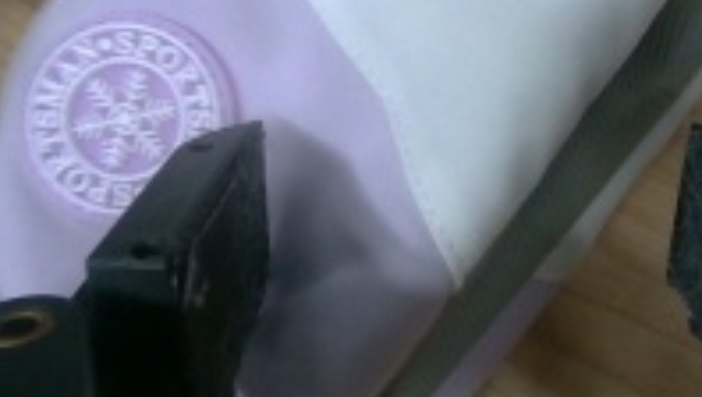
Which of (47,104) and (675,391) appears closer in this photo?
(47,104)

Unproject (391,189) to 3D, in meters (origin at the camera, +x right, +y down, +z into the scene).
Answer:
(0.006, -0.001, 0.102)

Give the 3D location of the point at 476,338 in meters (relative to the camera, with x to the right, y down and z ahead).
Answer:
(0.022, 0.025, 0.137)

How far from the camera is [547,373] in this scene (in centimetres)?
14.7

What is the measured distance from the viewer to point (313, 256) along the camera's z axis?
0.09 m

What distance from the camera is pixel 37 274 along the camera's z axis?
95 mm

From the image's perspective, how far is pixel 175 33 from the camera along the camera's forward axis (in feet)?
0.36

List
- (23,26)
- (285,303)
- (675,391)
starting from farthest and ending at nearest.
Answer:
1. (23,26)
2. (675,391)
3. (285,303)

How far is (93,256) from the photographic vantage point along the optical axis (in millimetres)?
68

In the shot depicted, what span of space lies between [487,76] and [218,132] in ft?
0.12

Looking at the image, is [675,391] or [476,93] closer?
[476,93]

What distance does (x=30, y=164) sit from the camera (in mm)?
107

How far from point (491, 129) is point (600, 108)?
0.05 meters

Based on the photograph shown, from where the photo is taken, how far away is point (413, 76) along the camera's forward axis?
10.3 centimetres

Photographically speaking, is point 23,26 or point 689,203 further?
point 23,26

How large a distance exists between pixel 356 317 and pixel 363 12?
41 mm

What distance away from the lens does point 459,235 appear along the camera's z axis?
0.331 feet

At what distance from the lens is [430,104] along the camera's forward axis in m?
0.10

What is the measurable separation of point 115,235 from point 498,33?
57 mm

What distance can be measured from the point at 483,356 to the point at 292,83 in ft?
0.21

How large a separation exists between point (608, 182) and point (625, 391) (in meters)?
0.04

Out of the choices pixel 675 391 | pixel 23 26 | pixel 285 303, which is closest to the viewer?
pixel 285 303

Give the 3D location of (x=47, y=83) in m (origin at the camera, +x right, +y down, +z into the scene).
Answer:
(-0.043, -0.016, 0.111)
